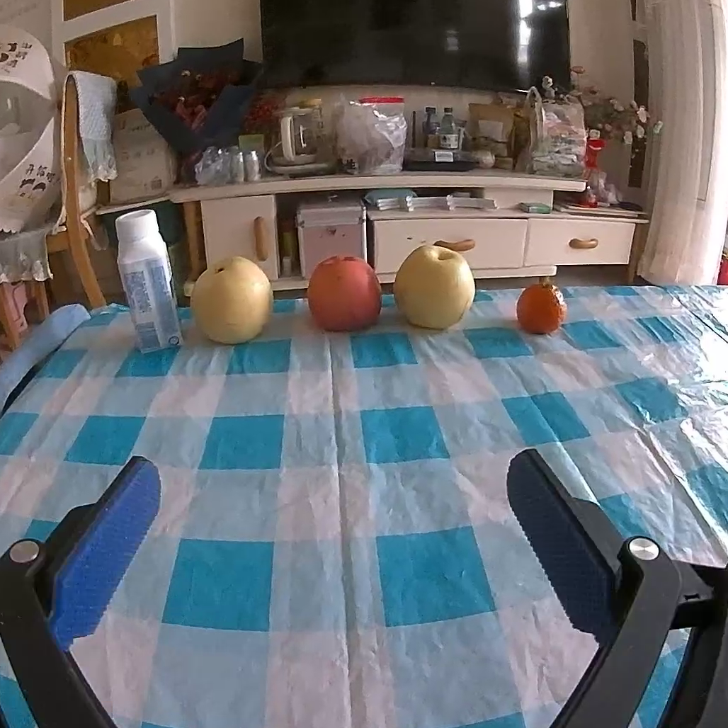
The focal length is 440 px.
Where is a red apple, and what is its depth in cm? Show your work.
Pixel: (345, 294)
Edges: (344, 256), (344, 332)
Apparent span = 332 - 256 = 76 px
Actual span ≈ 7.3 cm
Distance from the camera = focal length * actual span / apparent span = 440 * 7.3 / 76 = 42.3 cm
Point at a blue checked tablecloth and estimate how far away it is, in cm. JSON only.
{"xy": [340, 441], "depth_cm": 29.1}
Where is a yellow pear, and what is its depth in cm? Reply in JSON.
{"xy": [231, 299], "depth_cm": 38.6}
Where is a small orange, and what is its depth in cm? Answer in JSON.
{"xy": [542, 308], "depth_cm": 39.2}
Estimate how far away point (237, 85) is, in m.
1.202
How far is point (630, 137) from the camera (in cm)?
127.8
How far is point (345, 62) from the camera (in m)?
1.327
